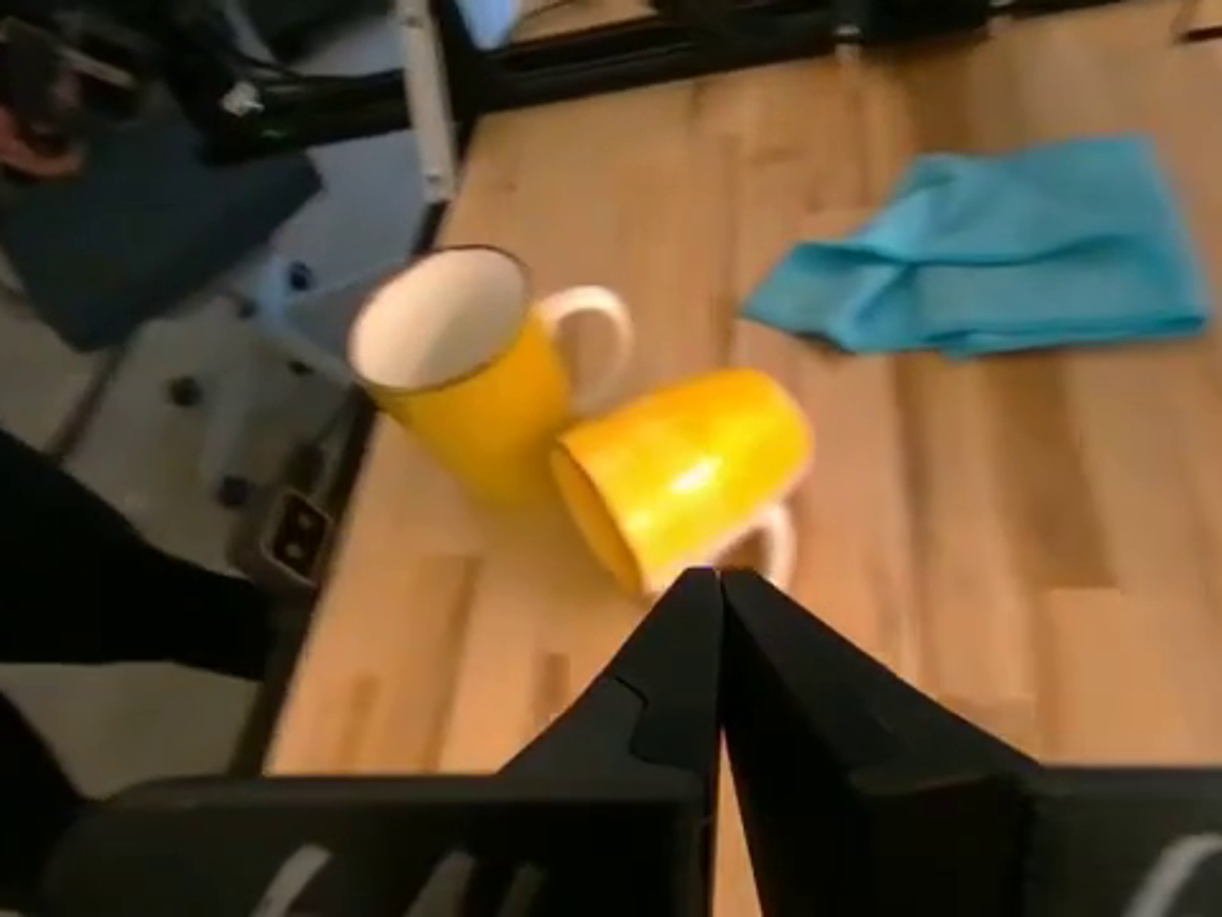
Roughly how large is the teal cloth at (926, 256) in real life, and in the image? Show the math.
True size ≈ 22.3 cm
Edges: (774, 269), (1185, 234)
Apparent size = √((1185 − 774)² + (269 − 234)²) = 412 px
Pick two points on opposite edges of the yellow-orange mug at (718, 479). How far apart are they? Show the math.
True size ≈ 11.0 cm
Edges: (562, 486), (804, 476)
Apparent size = √((804 − 562)² + (486 − 476)²) = 242 px
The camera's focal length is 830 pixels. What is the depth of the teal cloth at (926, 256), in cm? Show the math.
Distance = focal length × true size / apparent size = 830 × 22.3 / 412 = 44.9 cm
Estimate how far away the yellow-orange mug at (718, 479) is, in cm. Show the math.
Distance = focal length × true size / apparent size = 830 × 11.0 / 242 = 37.7 cm
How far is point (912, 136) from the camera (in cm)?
55.7
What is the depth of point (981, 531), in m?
0.389
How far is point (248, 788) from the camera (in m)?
0.035
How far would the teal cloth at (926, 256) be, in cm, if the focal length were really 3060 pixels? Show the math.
Distance = focal length × true size / apparent size = 3060 × 22.3 / 412 = 165.6 cm
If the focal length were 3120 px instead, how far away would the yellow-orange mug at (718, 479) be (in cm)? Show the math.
Distance = focal length × true size / apparent size = 3120 × 11.0 / 242 = 141.8 cm
